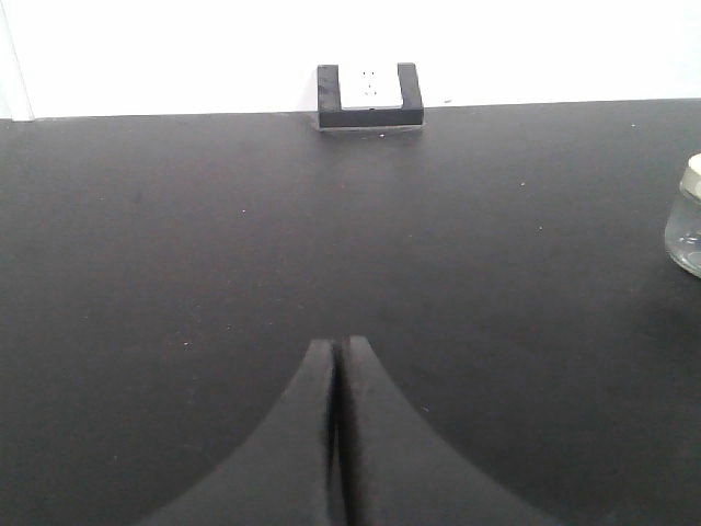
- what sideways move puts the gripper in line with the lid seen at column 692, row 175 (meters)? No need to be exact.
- Right by 0.26 m.
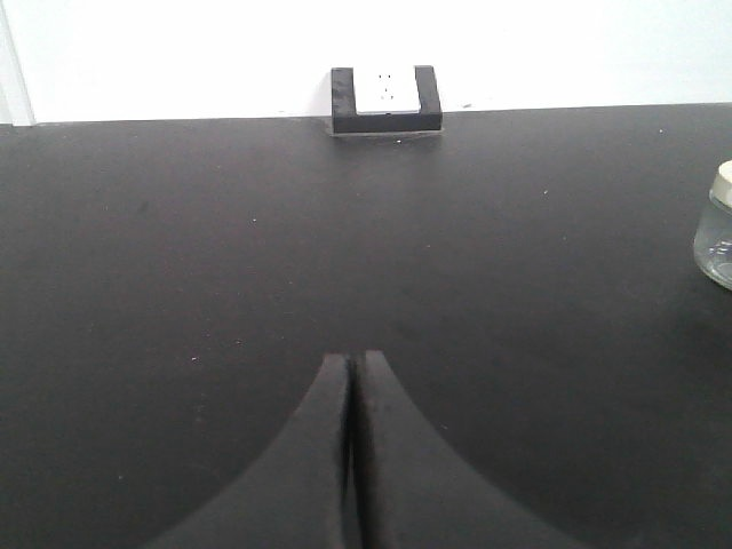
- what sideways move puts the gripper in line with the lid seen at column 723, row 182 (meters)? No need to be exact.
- Right by 0.26 m.
